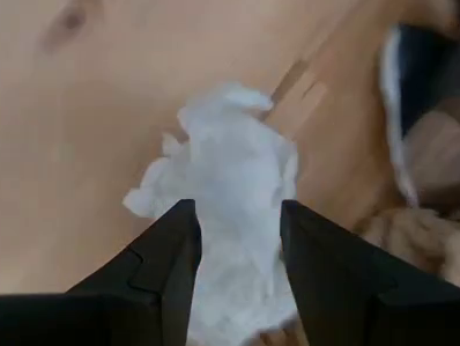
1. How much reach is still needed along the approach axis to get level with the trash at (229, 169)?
About 2.3 cm.
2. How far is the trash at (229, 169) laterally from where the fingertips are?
0.3 cm left.
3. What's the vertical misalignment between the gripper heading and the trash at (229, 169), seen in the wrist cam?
0.6 cm up.
